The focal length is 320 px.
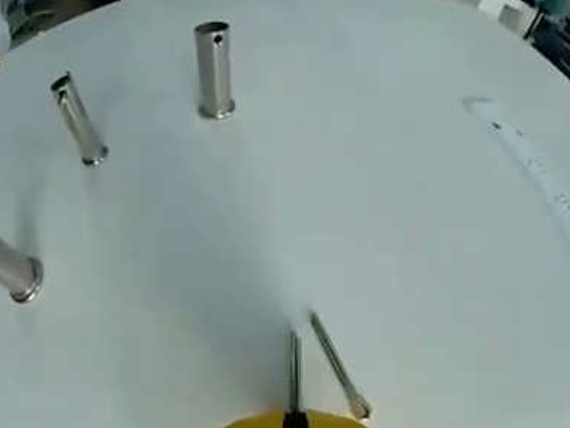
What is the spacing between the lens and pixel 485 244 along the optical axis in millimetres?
170

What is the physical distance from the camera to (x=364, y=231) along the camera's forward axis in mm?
165

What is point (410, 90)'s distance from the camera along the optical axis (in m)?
0.26

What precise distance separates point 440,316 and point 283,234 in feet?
0.30

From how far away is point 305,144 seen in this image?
0.649 ft

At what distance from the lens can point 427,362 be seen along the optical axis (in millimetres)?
128

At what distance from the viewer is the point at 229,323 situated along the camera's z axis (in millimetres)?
132

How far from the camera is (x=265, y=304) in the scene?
0.14 metres

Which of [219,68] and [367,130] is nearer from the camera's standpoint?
[219,68]

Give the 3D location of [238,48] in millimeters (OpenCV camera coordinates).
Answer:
(-42, -158, 268)

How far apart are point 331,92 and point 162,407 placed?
23.5 centimetres

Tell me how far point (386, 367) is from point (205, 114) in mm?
190

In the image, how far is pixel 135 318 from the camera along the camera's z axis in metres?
0.13

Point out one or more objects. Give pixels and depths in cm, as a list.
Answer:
- cotter pin (293, 362): 12.5 cm

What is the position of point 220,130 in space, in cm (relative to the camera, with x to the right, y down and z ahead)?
(-4.1, -5.5, 19.9)

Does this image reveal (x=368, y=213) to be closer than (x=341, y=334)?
No

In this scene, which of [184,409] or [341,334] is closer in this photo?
[184,409]

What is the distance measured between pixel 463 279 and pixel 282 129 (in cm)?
14.4
